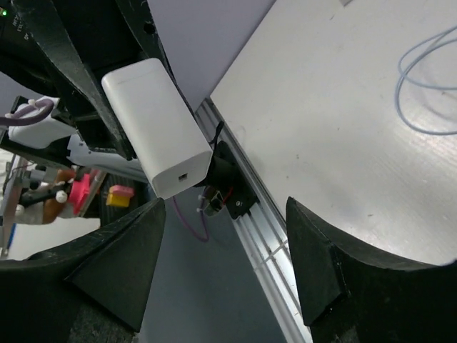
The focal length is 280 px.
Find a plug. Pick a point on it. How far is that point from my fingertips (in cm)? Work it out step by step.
Where the fingertips would meet: pixel (224, 205), depth ≈ 14.9 cm
Plug: pixel (157, 128), depth ≈ 12.8 cm
Ahead = object depth - fingertip depth = 12.8 - 14.9 = -2.1 cm
Right of the fingertips ≈ -3.0 cm
Down from the fingertips ≈ -3.7 cm
Straight-line distance = √(ahead² + right² + down²) = √((-2.1)² + (-3.0)² + (-3.7)²) = 5.2 cm
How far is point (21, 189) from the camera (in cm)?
82.2
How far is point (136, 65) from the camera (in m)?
0.137
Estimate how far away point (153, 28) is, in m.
0.190
